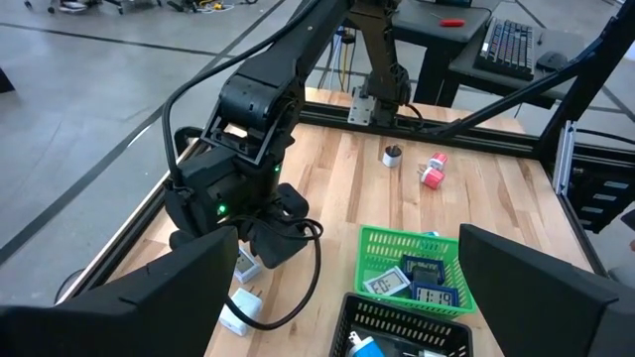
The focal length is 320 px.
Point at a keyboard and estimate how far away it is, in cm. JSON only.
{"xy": [506, 54], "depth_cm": 89.6}
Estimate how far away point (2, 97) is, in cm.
227.0
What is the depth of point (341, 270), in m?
0.49
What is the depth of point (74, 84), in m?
2.46
